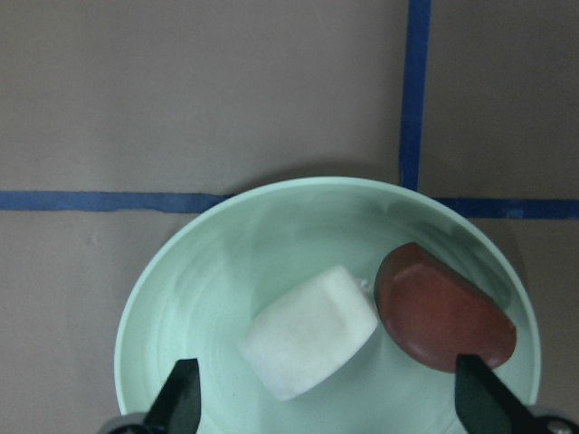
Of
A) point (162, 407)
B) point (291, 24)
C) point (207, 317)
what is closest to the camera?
point (162, 407)

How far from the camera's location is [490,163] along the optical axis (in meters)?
0.201

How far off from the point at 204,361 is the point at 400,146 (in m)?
0.146

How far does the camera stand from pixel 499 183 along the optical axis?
20.3cm

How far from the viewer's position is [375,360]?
220 millimetres

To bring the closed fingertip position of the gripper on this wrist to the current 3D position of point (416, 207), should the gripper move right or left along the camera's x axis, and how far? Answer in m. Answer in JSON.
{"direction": "right", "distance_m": 0.042}

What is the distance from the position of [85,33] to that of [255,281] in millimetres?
140

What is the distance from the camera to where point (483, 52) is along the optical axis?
190mm

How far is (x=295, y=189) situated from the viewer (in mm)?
178

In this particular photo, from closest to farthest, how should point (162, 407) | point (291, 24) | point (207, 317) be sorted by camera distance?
point (162, 407) → point (291, 24) → point (207, 317)

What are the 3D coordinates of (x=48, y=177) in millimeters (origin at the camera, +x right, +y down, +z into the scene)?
(-119, -20, 205)

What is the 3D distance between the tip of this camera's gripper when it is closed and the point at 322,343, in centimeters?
1.7

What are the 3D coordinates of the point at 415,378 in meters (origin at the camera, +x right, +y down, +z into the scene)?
(0.065, 0.084, 0.222)

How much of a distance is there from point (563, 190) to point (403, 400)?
134 mm

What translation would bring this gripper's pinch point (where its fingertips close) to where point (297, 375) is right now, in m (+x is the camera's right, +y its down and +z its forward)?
(-0.010, 0.009, 0.016)

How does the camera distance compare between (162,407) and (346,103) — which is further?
(346,103)

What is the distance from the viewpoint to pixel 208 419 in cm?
22.4

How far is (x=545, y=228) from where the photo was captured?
8.17 inches

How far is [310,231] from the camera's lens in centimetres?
20.3

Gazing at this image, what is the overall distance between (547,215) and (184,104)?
184 millimetres

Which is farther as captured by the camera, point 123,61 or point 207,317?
point 207,317

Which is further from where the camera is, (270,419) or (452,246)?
(270,419)

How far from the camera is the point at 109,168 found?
0.204 m

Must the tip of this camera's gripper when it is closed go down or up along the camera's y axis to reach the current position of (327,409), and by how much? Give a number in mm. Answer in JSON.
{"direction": "down", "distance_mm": 45}

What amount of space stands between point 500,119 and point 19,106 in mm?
227

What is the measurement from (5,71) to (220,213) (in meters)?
0.123

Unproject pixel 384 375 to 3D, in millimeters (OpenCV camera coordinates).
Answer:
(49, 83, 222)
